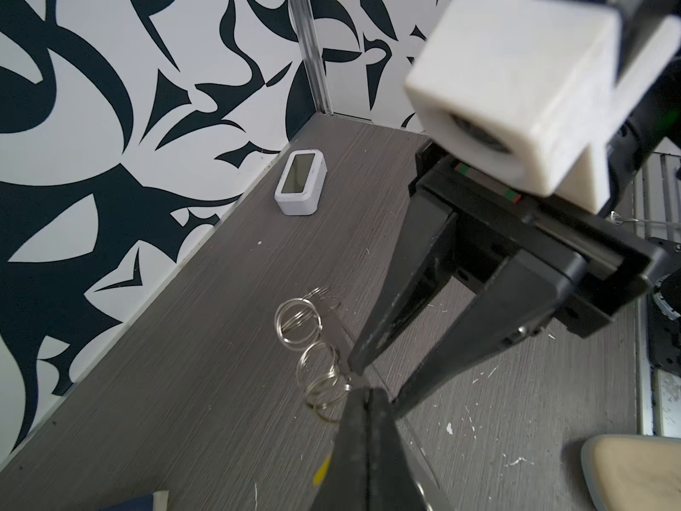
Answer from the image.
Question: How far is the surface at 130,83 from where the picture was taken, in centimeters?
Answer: 44.9

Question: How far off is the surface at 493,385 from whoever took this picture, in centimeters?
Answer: 36.0

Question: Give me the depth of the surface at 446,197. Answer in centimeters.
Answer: 11.7

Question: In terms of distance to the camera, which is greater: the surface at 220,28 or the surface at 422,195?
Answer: surface at 220,28

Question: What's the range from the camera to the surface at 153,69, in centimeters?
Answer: 46.7

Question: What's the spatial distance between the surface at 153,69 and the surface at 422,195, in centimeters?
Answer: 53.7

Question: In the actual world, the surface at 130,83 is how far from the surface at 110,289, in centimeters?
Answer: 30.8

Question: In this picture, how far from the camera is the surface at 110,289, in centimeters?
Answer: 51.3

